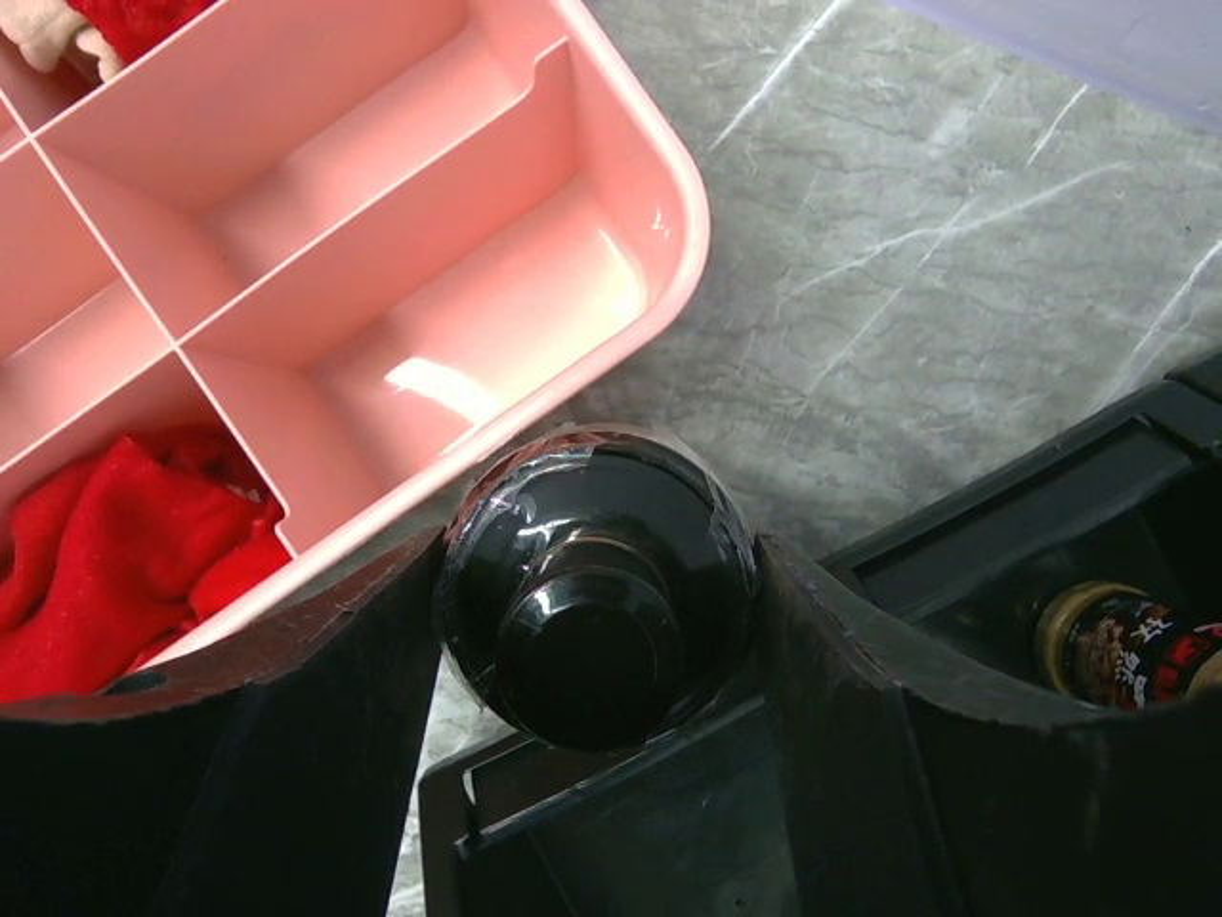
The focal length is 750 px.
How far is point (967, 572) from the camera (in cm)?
19.7
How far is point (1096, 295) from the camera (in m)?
0.24
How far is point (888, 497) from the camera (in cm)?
23.9
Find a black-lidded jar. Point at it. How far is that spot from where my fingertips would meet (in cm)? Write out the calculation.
Where the fingertips would meet: at (598, 548), depth ~ 14.9 cm
Black-lidded jar: at (600, 581), depth ~ 10.4 cm
Forward = object depth - fingertip depth = 10.4 - 14.9 = -4.5 cm
Right of the fingertips ~ 0.2 cm
Down from the fingertips ~ -0.1 cm
Total distance = sqrt(forward**2 + right**2 + down**2) = sqrt((-4.5)**2 + 0.2**2 + (-0.1)**2) = 4.5 cm
